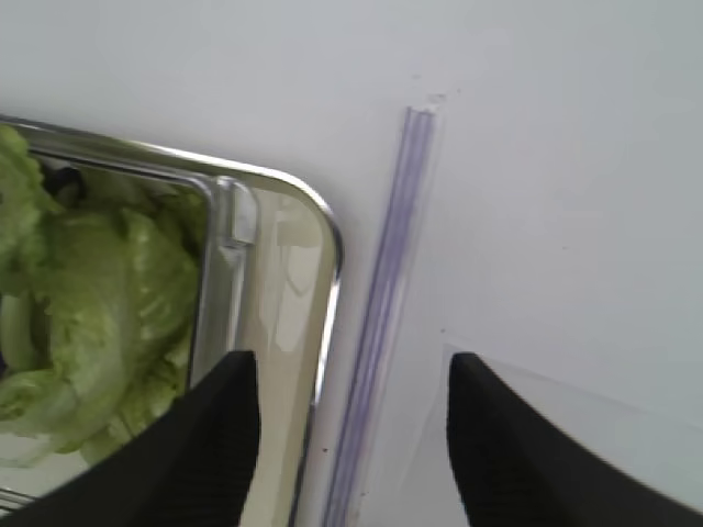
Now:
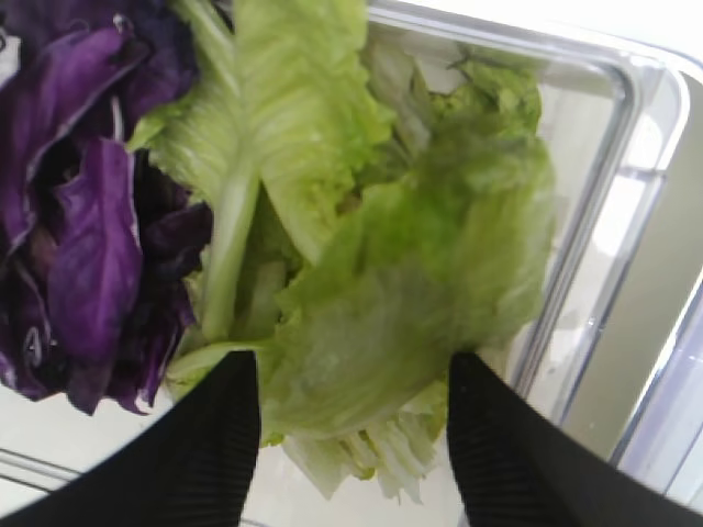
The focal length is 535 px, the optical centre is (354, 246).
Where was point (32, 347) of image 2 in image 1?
out of view
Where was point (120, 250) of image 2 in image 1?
out of view
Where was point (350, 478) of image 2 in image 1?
hidden
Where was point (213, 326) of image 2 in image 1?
[11, 359]
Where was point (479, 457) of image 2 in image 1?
on the gripper
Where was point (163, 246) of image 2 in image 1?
out of view
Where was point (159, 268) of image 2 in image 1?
out of view
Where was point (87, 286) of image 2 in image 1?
out of view
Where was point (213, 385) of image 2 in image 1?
on the gripper
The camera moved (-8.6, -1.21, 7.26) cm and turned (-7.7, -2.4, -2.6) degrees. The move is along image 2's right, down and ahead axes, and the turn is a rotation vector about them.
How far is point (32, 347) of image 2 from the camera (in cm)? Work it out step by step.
Match in image 1: out of view, so can't triangulate
Depth by eye ≈ 15.3 cm
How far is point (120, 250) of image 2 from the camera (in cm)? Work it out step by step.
Match in image 1: out of view, so can't triangulate
Depth by eye ≈ 13.8 cm
